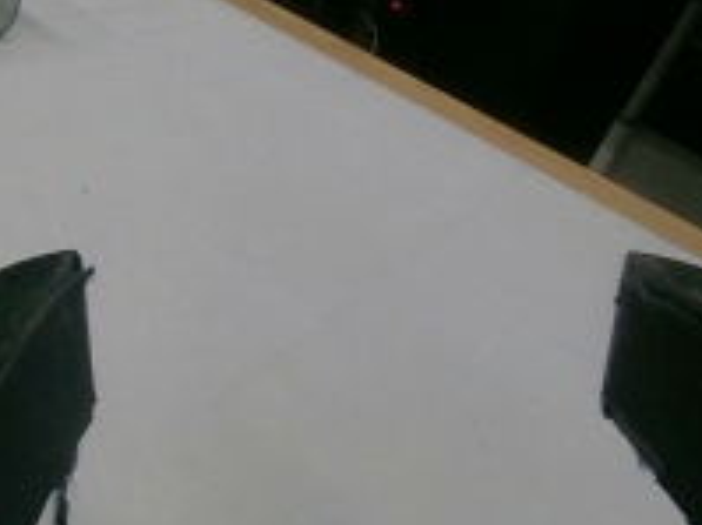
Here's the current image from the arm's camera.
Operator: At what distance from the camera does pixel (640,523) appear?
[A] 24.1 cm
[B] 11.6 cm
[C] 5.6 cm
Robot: [A]
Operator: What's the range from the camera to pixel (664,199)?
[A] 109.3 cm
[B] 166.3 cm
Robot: [B]
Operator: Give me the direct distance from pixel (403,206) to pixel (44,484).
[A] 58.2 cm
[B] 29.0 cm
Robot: [B]
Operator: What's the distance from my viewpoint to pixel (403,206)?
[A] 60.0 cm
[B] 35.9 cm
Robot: [B]
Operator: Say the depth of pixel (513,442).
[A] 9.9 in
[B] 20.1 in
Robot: [A]
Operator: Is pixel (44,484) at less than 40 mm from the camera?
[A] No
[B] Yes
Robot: [A]
